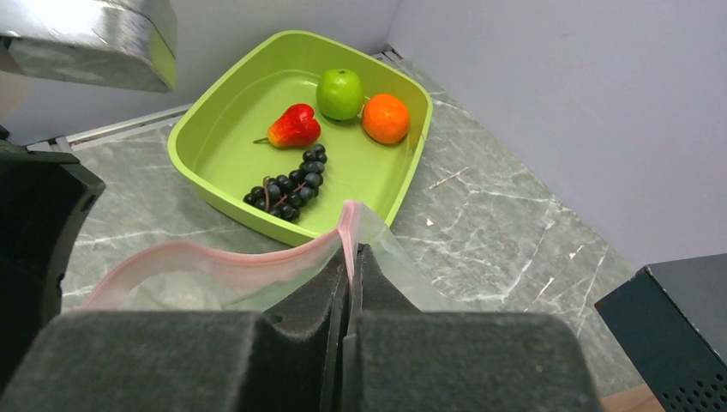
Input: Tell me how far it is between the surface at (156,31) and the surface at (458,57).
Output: 71.8 centimeters
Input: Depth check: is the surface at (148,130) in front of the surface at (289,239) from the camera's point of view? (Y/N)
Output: N
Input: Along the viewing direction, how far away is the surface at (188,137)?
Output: 44.4 centimeters
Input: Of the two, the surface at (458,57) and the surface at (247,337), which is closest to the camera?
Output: the surface at (247,337)
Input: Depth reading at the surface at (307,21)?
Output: 63.7 centimeters
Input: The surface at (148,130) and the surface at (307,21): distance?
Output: 31.6 centimeters
